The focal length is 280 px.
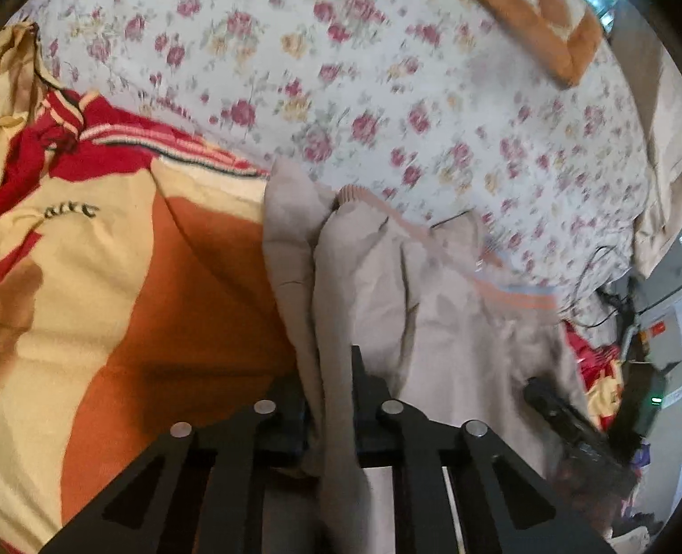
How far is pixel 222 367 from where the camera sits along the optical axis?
126 millimetres

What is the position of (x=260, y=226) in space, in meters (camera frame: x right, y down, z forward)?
(-0.061, -0.039, 0.203)

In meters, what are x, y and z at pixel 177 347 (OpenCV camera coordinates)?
(-0.082, 0.035, 0.118)

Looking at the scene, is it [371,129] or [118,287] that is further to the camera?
[371,129]

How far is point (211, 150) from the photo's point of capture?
214 mm

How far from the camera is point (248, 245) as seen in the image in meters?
0.183

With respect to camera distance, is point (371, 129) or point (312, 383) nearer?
point (312, 383)

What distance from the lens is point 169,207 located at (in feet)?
0.545

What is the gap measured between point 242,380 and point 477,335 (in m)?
0.179

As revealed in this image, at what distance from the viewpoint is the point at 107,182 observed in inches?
5.56

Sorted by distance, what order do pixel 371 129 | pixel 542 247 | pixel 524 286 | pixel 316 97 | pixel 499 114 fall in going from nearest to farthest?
pixel 316 97
pixel 371 129
pixel 499 114
pixel 524 286
pixel 542 247

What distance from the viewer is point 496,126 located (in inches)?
10.36

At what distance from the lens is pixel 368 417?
0.078 m

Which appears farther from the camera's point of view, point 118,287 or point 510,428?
point 510,428

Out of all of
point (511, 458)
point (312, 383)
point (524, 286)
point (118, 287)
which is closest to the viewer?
point (511, 458)

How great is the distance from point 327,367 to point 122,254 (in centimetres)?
13.8

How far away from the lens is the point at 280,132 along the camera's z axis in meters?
0.220

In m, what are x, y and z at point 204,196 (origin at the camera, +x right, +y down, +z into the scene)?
(-0.107, -0.064, 0.191)

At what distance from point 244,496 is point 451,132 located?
32.2 cm

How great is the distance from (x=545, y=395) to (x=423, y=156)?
0.844ft

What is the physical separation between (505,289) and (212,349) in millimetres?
311

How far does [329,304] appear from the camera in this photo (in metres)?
0.121

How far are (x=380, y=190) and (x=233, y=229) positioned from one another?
15.3 cm
